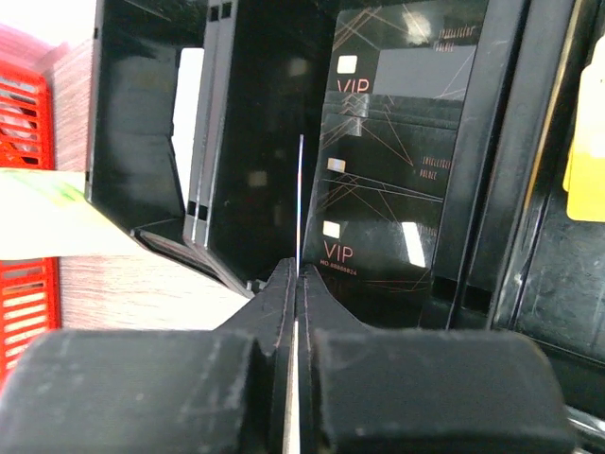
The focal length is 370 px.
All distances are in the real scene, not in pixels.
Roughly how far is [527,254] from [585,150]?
50mm

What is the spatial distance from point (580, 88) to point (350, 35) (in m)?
0.111

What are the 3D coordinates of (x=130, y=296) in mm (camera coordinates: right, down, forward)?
(-171, 69, 365)

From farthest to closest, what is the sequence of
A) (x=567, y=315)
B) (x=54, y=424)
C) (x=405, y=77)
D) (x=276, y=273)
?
(x=405, y=77), (x=567, y=315), (x=276, y=273), (x=54, y=424)

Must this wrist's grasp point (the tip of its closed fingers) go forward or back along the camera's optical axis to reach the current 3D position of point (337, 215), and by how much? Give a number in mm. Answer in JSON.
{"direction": "forward", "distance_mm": 57}

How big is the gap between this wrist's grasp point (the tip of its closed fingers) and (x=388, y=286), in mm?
66

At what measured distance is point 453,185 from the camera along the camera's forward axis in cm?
10.7

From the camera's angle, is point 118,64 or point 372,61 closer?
point 372,61

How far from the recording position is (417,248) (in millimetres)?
181

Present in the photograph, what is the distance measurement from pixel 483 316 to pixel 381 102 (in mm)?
123

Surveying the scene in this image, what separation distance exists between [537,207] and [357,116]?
9.5cm

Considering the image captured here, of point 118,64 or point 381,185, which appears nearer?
point 381,185

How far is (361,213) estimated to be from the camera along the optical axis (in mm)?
198

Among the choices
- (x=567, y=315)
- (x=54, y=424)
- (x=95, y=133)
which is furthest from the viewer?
(x=95, y=133)

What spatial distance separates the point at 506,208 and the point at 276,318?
67mm

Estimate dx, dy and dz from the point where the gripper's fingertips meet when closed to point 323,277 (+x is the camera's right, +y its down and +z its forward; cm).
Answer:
(1.4, 1.2, 6.9)

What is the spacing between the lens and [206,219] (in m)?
0.170

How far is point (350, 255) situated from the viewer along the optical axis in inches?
8.08

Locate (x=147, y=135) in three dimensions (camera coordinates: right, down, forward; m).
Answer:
(-0.111, -0.064, 0.261)

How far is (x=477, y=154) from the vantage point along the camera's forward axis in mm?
102

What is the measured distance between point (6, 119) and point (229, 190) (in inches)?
15.62

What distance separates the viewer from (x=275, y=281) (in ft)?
0.393

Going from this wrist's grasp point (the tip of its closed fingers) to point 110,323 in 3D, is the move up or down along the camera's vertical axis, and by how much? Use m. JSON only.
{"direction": "down", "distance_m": 0.086}

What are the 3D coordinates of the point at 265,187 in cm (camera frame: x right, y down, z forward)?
(-2.0, -2.0, 19.1)

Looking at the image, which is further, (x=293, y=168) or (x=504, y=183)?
(x=293, y=168)

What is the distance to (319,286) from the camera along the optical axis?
115mm

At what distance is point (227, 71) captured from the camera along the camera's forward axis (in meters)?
0.157
